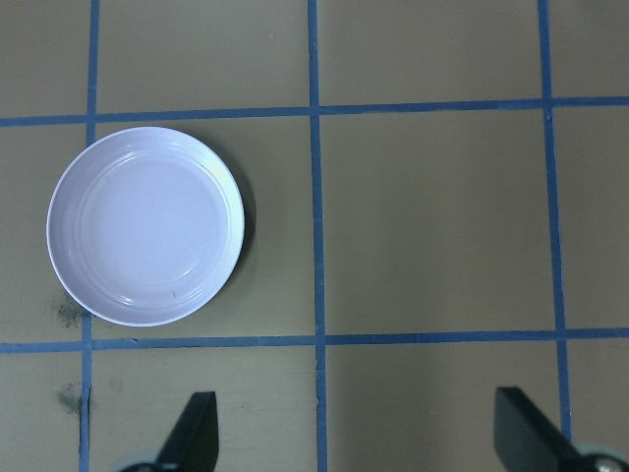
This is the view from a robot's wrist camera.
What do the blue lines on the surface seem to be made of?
Adhesive tape
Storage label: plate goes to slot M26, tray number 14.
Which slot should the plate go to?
The plate should go to slot M26.
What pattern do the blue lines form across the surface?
A grid
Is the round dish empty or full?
Empty
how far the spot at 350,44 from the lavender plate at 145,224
About 0.286 m
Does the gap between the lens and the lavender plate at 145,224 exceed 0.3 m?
Yep
